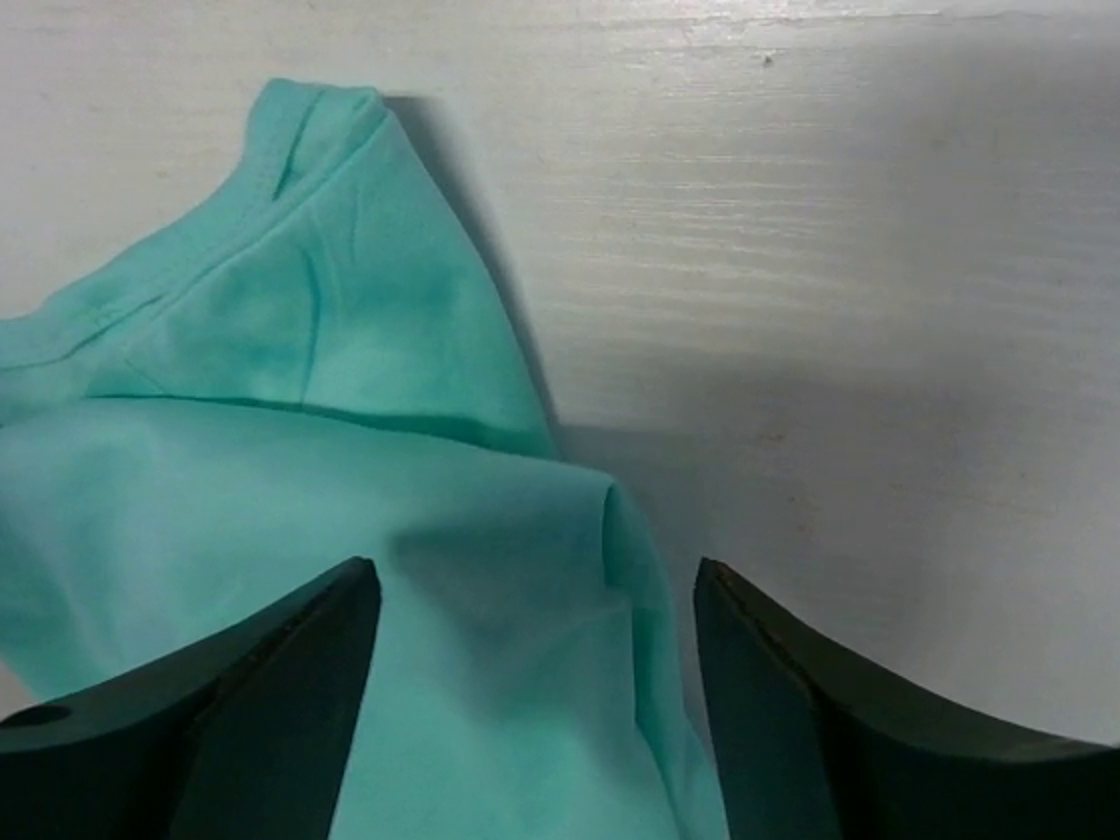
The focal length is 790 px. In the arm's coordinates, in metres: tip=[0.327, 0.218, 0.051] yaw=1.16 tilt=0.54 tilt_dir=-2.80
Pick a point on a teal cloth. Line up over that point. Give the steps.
Teal cloth: pixel (285, 391)
Spot straight below the gripper: (573, 530)
Gap right in the picture ≈ -0.078 m
Gap up in the picture ≈ 0.016 m
Picture right, in the arm's axes = (cos(yaw), sin(yaw)) = (cos(1.16), sin(1.16)) = (0.399, 0.917)
Picture up, in the arm's axes = (-sin(yaw), cos(yaw)) = (-0.917, 0.399)
Move = gap right × picture right + gap up × picture up = -0.078 × (0.399, 0.917) + 0.016 × (-0.917, 0.399) = (-0.046, -0.065) m
New position = tip + move = (0.327, 0.218) + (-0.046, -0.065) = (0.281, 0.153) m
Length of the move = √((-0.046)² + (-0.065)²) = 0.080 m
Lined up to begin with (within 0.02 m)? 0.080 ≥ 0.02, so no
